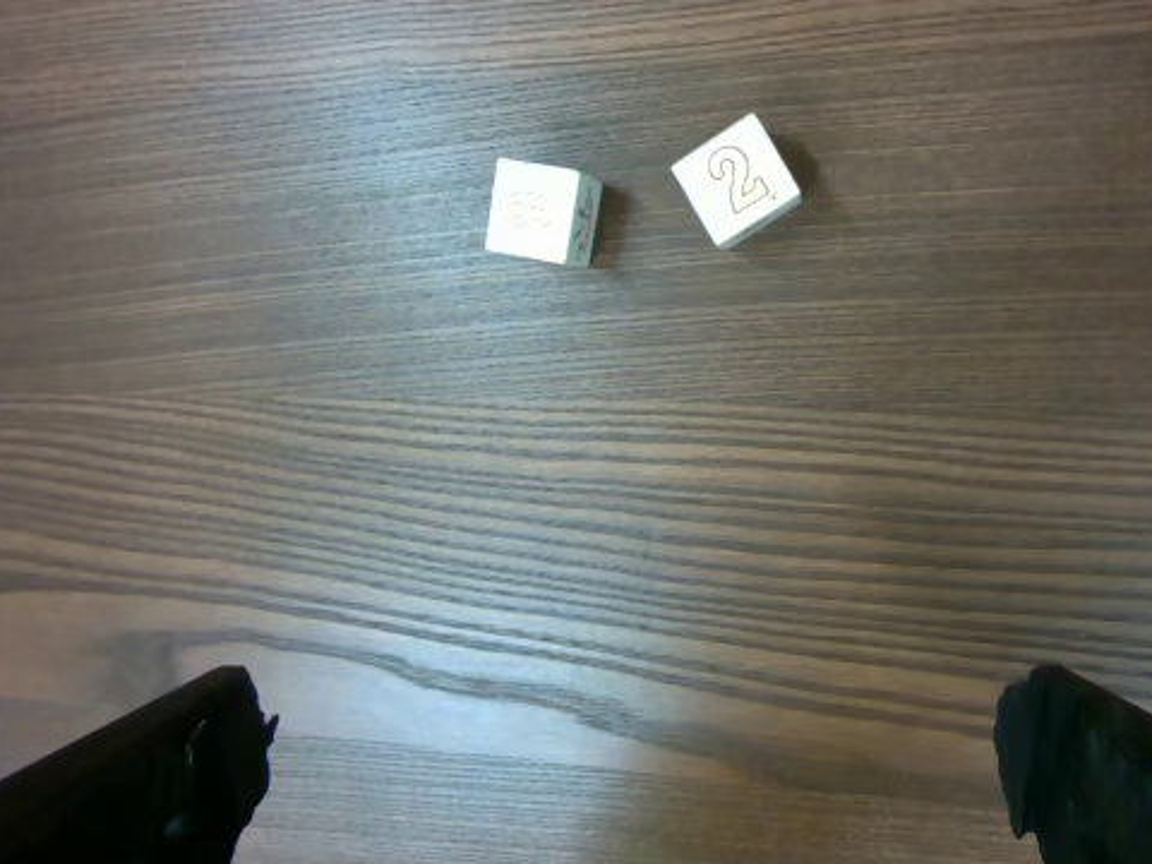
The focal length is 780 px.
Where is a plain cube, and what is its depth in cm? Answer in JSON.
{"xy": [735, 178], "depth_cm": 24.0}
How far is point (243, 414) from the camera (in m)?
0.32
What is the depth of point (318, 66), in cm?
29.3
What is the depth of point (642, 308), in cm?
28.2
